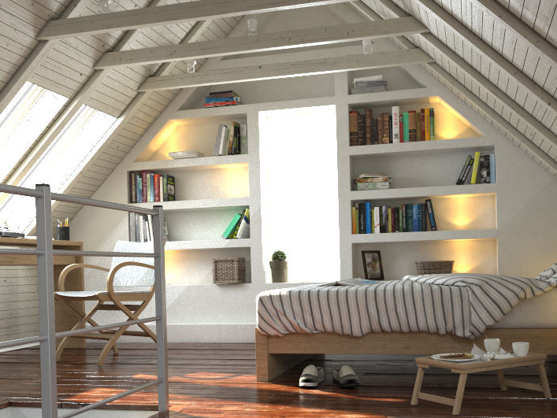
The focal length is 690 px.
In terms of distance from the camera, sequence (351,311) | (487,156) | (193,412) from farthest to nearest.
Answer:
(487,156), (351,311), (193,412)

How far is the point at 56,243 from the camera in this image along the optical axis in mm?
4909

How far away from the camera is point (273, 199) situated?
219 inches

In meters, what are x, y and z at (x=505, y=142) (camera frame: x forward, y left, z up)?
(4.91, -1.59, 0.46)

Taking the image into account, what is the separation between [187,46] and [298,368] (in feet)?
6.81

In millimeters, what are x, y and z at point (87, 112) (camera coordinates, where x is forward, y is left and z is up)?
(5227, 1414, 709)

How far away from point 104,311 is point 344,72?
2.70 metres

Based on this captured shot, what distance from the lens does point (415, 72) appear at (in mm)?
5123

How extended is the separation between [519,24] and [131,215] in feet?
12.1

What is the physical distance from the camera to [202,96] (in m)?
5.77

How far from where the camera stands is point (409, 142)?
5097 millimetres

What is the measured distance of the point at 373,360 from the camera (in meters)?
4.05

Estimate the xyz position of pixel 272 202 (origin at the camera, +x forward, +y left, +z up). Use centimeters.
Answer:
(555, 4, 5)

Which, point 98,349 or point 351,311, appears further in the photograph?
point 98,349

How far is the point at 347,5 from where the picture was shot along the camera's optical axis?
5.30m

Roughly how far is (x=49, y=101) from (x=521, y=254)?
336 centimetres

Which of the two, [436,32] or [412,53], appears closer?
[436,32]

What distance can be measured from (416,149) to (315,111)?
873mm

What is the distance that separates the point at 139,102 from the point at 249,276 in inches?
62.2

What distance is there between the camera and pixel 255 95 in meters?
5.66

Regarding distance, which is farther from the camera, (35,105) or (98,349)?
(98,349)

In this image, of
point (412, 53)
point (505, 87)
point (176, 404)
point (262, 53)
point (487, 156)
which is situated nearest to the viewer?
point (176, 404)

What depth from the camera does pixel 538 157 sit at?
4.41 meters
